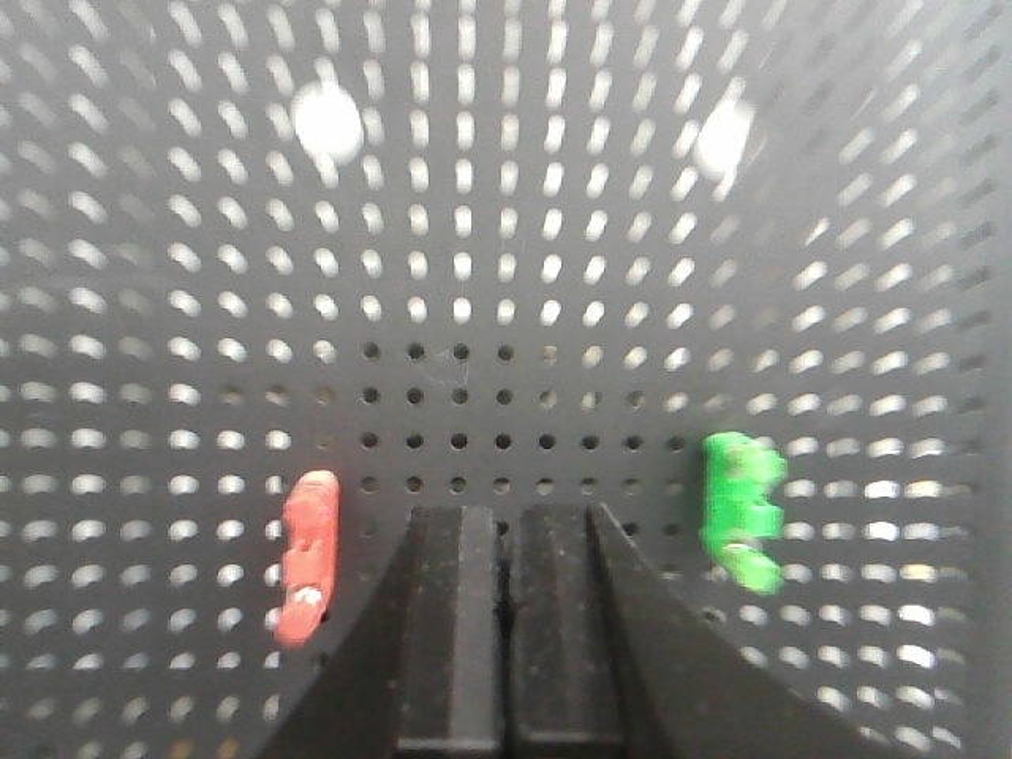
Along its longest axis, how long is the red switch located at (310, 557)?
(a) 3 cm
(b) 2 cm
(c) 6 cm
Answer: c
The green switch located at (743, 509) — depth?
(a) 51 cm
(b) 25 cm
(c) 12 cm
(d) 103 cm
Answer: b
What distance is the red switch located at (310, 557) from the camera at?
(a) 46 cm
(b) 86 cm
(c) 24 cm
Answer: c
